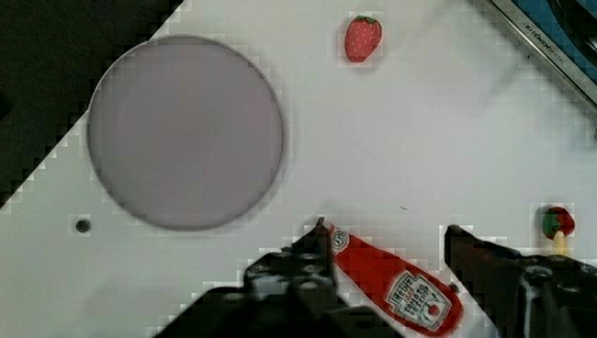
Input: Looking from the camera, how much further away is pixel (365, 299) than pixel (532, 321)?
Output: Something like 17.9 inches.
Input: Depth reading at the oven seen at (556, 42)?
Output: The oven seen at (556, 42) sits about 22.2 inches away.
Input: Depth to pixel (173, 280), please.
Output: Estimated at 22.8 inches.
Input: What distance separates pixel (80, 280) from the camera?
Output: Pixel (80, 280) sits about 22.7 inches away.
Input: How far into the scene is pixel (461, 61), counting from the camera?
Output: Looks like 23.1 inches.
